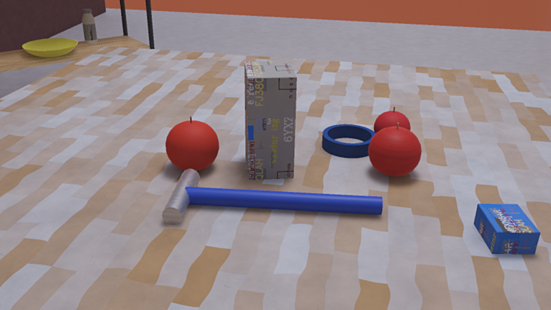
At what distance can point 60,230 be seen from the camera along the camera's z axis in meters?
0.679

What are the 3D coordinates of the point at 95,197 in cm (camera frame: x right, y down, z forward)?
(-25.7, 6.0, 75.7)

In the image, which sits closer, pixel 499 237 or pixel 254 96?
pixel 499 237

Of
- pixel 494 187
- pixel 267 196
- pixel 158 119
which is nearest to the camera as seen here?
pixel 267 196

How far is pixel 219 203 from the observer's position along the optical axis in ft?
2.382

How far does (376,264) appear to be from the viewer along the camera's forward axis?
626 millimetres

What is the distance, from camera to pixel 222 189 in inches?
28.74

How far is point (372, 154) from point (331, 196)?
5.07 inches

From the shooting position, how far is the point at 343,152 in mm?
882

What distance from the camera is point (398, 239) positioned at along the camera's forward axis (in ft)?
2.205

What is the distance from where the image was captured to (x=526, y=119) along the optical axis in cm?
105.8

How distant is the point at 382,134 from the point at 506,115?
409 mm

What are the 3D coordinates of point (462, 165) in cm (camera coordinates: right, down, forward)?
(30.5, 1.7, 86.7)

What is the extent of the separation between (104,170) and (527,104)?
0.874 meters

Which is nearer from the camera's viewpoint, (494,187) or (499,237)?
(499,237)

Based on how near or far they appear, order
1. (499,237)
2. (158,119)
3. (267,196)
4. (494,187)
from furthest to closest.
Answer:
1. (158,119)
2. (494,187)
3. (267,196)
4. (499,237)

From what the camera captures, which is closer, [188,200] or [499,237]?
[499,237]

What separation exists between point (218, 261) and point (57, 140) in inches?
18.34

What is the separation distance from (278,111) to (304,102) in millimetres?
370

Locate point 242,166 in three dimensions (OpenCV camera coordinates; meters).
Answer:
(-0.053, 0.019, 0.850)

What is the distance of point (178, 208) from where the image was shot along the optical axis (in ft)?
2.251

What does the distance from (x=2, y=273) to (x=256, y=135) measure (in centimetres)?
37.0

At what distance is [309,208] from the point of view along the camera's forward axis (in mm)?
718
